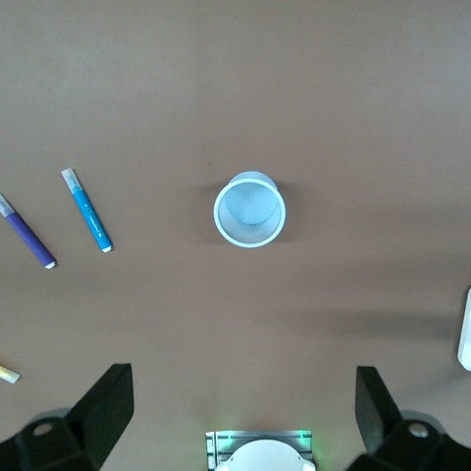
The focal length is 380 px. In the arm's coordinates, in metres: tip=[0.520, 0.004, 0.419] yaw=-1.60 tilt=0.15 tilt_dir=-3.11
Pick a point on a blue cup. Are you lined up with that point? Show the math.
Blue cup: at (249, 211)
Spot straight below the gripper: (261, 202)
Offset right in the picture ≈ -0.018 m
Offset up in the picture ≈ -0.013 m
Picture right, in the arm's axes = (cos(yaw), sin(yaw)) = (cos(-1.60), sin(-1.60)) = (-0.029, -1.000)
Picture up, in the arm's axes = (-sin(yaw), cos(yaw)) = (1.000, -0.029)
Move = offset right · picture right + offset up · picture up = -0.018 · (-0.029, -1.000) + (-0.013) · (1.000, -0.029) = (-0.012, 0.018) m
Target = tip + move = (0.520, 0.004) + (-0.012, 0.018) = (0.508, 0.022) m
Length of the move = √((-0.012)² + 0.018²) = 0.022 m
Lined up (within 0.02 m)? 0.022 ≥ 0.02, so no
